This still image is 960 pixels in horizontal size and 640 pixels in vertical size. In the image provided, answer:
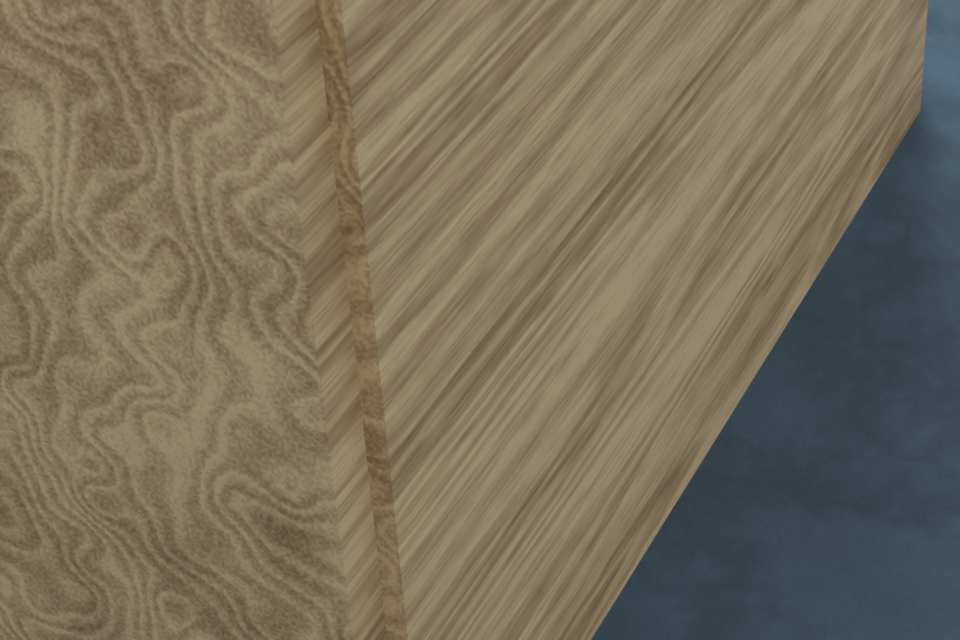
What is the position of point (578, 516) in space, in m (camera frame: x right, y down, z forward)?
(0.017, 0.033, 0.368)

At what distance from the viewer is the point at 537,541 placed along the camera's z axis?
353 millimetres

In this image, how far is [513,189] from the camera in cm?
31.2

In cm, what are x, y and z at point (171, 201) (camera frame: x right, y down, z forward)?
(-3.8, -1.5, 27.2)

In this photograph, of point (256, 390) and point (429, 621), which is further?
point (429, 621)

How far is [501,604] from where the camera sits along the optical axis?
0.345 m

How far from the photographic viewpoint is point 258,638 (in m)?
0.315

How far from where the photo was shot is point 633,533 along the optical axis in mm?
398

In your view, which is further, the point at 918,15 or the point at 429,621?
the point at 918,15

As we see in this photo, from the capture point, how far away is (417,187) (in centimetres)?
28.3

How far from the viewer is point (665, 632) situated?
1.278 ft

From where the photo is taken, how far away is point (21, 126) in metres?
0.277

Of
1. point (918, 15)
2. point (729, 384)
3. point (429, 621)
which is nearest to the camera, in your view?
point (429, 621)

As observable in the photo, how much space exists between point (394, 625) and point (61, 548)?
0.170 ft

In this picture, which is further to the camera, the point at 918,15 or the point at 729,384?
the point at 918,15

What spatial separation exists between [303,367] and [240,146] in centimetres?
3.2

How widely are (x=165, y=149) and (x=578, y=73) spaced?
0.260ft

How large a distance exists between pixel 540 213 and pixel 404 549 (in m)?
0.054

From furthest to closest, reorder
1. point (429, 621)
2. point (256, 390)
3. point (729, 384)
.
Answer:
point (729, 384) → point (429, 621) → point (256, 390)

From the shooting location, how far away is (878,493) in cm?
41.6

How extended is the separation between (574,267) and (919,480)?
11.1 centimetres

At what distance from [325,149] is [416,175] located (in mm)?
20

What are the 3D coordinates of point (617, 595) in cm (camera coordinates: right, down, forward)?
(2.5, 5.0, 39.7)
